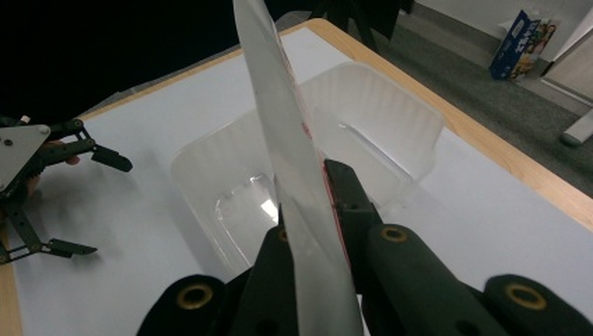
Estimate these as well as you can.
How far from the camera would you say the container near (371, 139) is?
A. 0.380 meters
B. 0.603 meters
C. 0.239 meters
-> A
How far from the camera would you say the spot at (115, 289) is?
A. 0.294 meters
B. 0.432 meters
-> A
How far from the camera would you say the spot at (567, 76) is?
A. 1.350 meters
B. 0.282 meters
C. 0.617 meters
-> A
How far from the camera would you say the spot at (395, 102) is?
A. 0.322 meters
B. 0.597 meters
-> A
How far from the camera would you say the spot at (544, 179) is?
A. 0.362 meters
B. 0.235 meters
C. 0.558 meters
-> A
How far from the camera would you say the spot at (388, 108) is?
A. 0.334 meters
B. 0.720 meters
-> A
